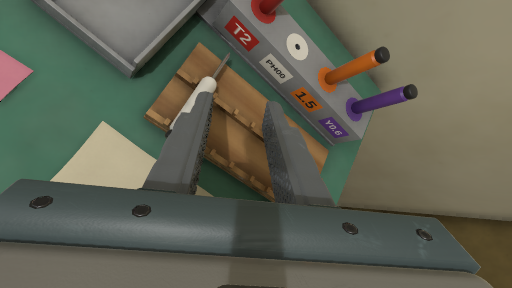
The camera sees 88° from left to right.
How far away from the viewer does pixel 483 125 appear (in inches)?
16.36

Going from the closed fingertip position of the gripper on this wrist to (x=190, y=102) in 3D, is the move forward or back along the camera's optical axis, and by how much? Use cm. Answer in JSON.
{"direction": "forward", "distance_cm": 3.3}

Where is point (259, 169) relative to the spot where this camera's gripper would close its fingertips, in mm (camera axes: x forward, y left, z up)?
(87, -18, -54)

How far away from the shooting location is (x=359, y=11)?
366 mm

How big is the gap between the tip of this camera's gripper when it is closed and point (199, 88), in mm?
62

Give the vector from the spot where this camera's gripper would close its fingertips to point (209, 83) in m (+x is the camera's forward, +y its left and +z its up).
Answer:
(0.044, 0.030, 0.032)

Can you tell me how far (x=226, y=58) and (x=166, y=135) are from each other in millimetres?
102

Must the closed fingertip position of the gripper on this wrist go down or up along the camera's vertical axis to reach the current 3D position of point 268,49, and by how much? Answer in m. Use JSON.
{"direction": "up", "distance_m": 0.073}

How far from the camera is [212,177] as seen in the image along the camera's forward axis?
27.0 centimetres

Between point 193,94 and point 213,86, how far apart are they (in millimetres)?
21

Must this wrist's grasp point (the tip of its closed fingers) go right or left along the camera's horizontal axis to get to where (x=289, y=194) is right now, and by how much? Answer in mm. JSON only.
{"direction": "right", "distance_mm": 28}

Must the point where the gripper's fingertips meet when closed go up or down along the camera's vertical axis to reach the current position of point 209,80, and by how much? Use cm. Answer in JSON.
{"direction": "up", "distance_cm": 3.5}

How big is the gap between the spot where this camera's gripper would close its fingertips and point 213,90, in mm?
61

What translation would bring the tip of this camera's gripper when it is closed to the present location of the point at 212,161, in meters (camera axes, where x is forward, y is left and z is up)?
(0.060, 0.030, -0.043)

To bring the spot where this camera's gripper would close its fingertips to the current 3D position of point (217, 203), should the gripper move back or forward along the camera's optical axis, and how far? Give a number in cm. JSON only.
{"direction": "back", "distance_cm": 12.9}

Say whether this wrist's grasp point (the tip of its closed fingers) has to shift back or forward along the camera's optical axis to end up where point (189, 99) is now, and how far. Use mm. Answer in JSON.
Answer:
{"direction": "forward", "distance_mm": 36}

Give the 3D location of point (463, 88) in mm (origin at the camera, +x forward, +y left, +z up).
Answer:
(383, -301, 80)

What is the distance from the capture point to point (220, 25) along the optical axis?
283 mm

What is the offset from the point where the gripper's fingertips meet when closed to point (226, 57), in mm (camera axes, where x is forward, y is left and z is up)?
(64, 16, 63)
